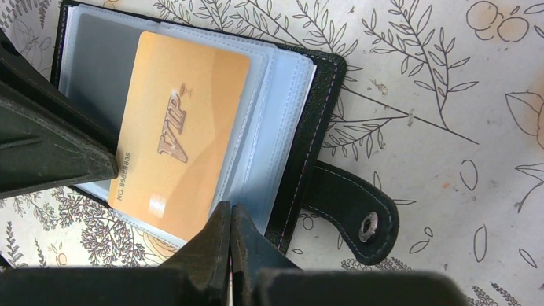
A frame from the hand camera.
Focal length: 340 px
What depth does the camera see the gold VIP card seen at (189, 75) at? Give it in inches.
5.7
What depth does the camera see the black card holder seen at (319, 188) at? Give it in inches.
5.4
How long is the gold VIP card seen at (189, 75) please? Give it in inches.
3.3
